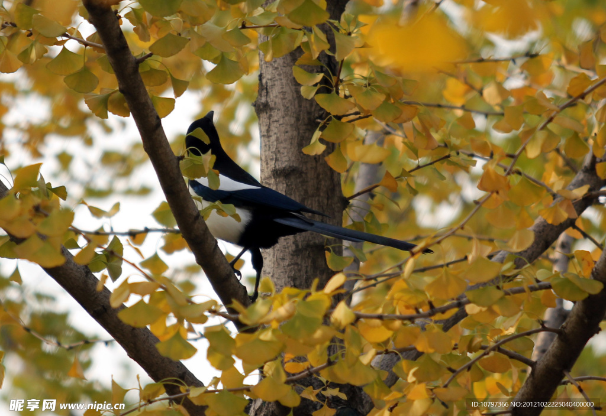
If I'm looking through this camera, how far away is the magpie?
The depth is 1085 mm.
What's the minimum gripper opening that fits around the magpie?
My estimate is 117 mm.
